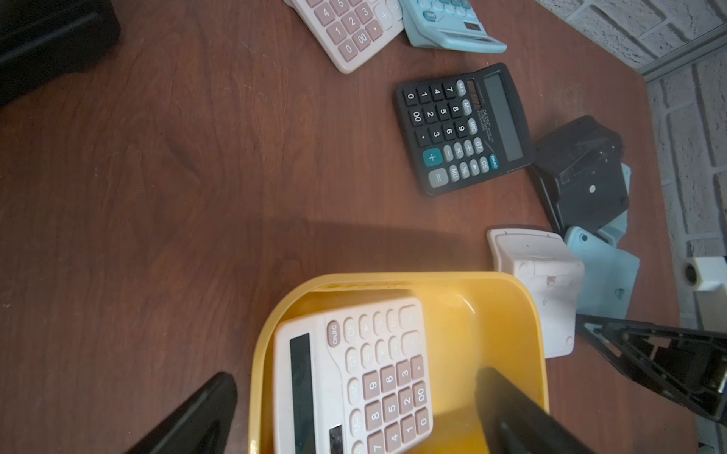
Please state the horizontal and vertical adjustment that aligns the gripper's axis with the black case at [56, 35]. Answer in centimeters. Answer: left: 16.9 cm, then up: 11.7 cm
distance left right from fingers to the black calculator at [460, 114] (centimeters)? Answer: right: 11.5 cm
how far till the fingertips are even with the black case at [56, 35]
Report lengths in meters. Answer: approximately 0.113 m
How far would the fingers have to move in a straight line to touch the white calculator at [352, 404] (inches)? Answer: approximately 4.3 in
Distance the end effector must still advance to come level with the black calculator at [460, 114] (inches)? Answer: approximately 9.7 in
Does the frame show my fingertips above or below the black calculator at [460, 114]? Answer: below
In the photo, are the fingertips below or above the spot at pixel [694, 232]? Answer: below
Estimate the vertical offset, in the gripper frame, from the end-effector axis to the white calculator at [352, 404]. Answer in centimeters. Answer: down: 9.7 cm
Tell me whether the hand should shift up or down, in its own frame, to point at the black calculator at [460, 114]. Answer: up
